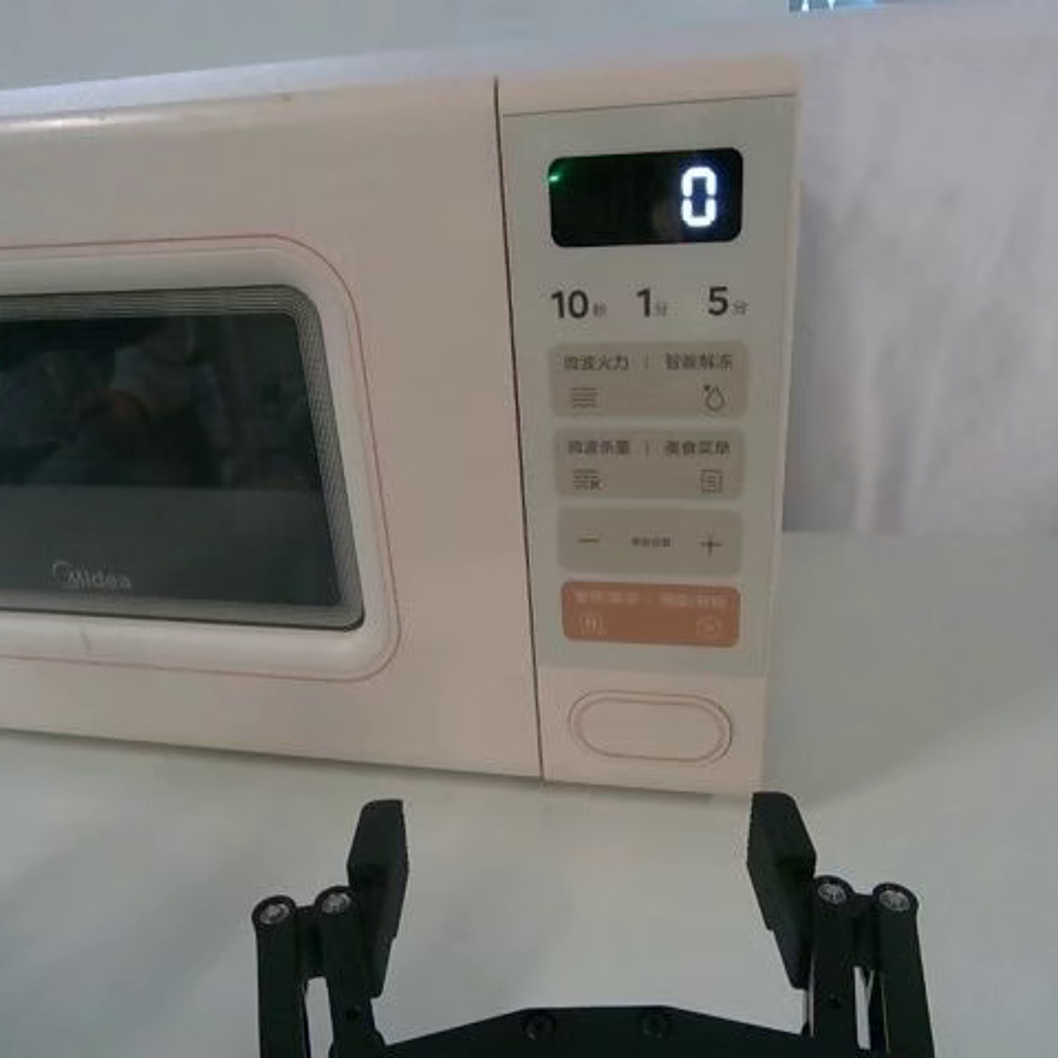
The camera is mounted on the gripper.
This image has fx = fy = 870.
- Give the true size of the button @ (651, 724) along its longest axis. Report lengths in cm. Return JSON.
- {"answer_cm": 5.7}
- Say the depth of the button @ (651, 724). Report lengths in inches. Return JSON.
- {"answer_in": 12.1}
